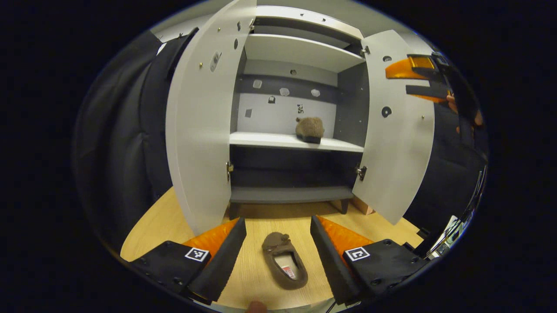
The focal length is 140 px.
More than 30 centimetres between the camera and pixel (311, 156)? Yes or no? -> yes
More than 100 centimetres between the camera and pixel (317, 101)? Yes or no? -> no
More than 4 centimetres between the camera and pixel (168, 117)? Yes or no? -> yes
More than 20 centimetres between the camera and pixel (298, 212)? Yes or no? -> yes
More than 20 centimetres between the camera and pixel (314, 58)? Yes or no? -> yes
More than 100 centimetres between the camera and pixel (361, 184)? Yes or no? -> no
